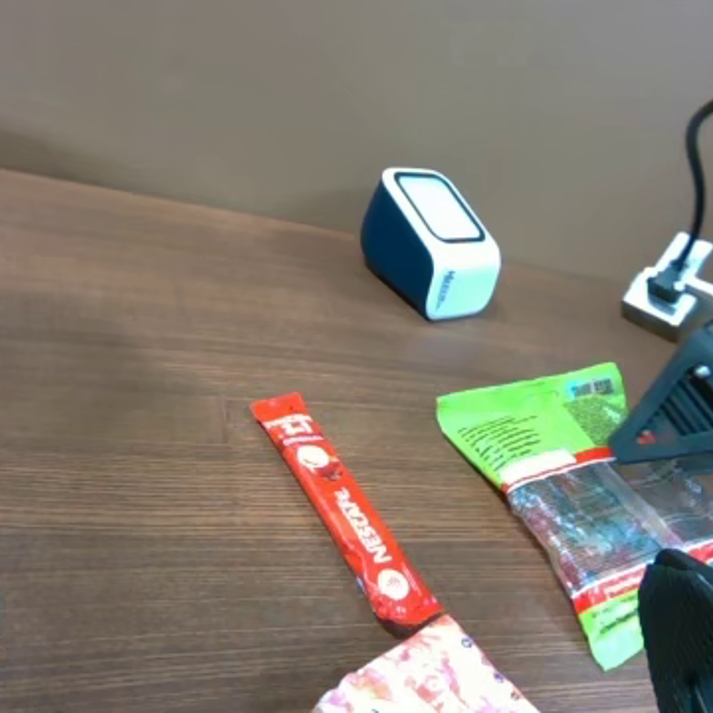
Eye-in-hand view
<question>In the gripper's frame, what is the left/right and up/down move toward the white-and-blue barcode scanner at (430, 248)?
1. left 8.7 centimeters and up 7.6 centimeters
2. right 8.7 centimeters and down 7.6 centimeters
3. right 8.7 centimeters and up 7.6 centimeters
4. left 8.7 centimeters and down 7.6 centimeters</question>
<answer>2</answer>
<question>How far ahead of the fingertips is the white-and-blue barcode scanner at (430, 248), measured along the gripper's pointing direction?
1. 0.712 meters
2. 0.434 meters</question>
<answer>2</answer>
